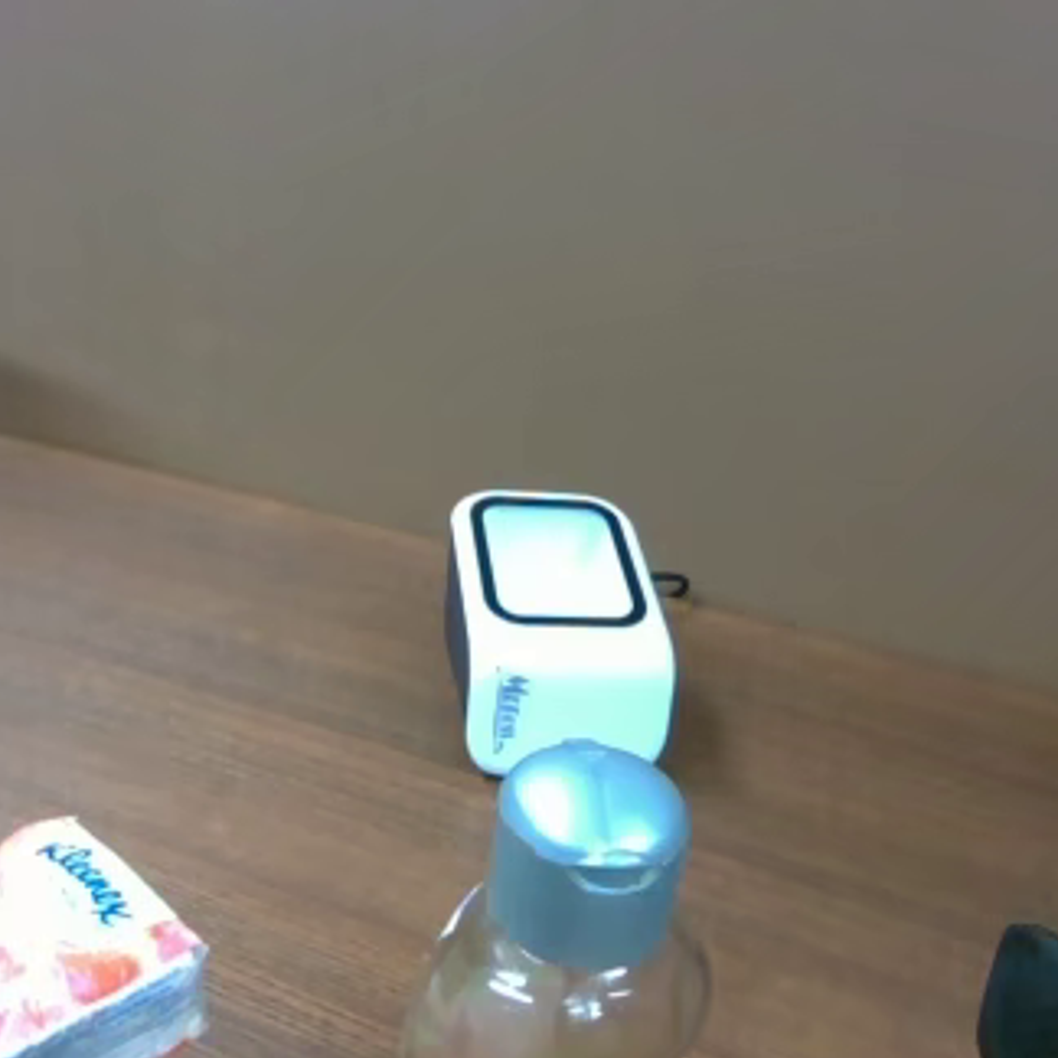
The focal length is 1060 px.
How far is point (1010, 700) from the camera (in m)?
0.564
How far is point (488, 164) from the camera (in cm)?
59.0
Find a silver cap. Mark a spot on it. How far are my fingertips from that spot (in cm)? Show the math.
Where the fingertips would meet: at (470, 975), depth ≈ 9.5 cm
Silver cap: at (589, 847), depth ≈ 16.5 cm
Ahead = object depth - fingertip depth = 16.5 - 9.5 = 7.0 cm
Right of the fingertips ≈ 1.8 cm
Down from the fingertips ≈ 0.6 cm
Straight-line distance = √(ahead² + right² + down²) = √(7.0² + 1.8² + 0.6²) = 7.3 cm
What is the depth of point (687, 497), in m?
0.620
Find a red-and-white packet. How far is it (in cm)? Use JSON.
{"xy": [80, 951], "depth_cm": 19.8}
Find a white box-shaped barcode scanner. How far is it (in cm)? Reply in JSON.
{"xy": [560, 641], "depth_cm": 44.5}
